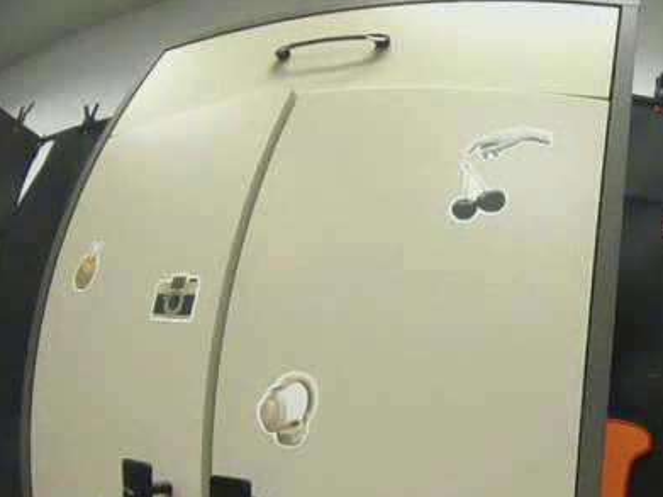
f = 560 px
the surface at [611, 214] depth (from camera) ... 0.39 meters
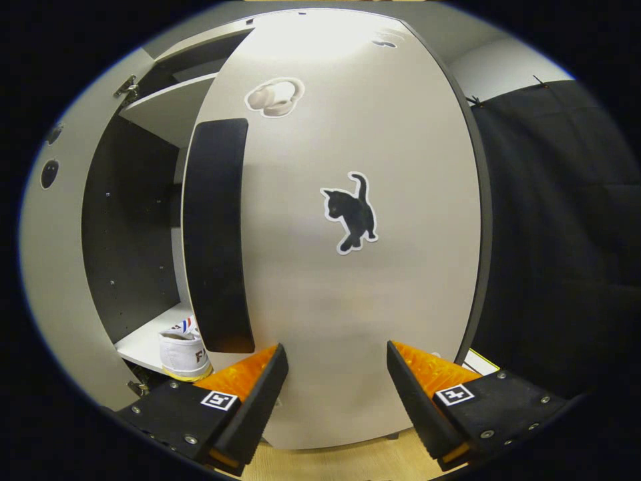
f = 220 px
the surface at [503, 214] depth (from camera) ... 0.67 meters
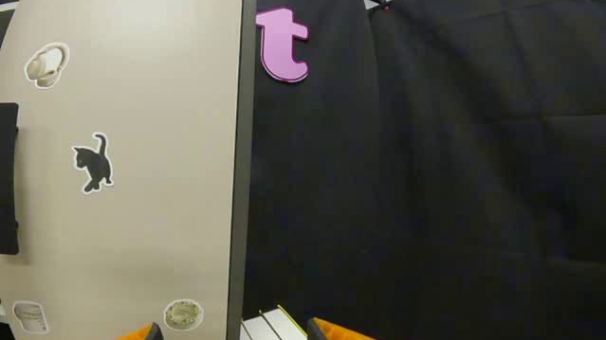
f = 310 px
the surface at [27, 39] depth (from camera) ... 0.20 meters
